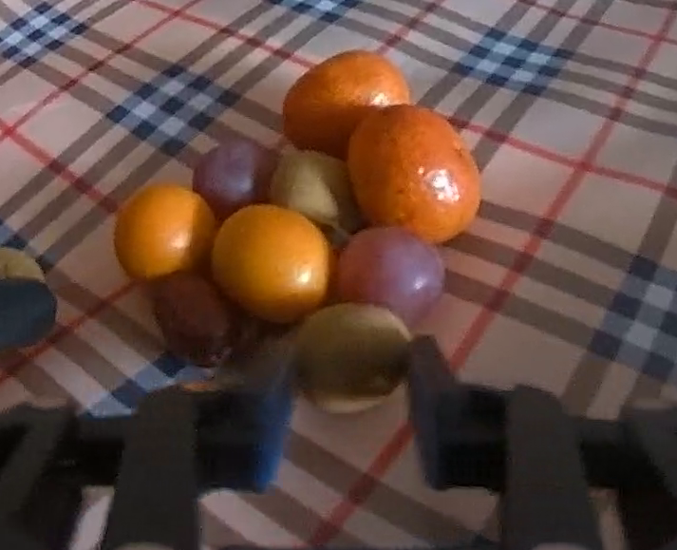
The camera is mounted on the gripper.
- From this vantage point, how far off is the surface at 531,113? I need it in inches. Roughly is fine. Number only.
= 10
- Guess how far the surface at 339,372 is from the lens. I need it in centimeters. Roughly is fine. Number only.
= 14
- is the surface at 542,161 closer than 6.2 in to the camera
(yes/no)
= No.
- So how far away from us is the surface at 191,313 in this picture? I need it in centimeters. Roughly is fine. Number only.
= 19
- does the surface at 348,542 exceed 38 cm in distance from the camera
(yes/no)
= No.
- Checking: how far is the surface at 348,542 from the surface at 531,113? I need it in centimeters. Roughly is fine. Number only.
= 17
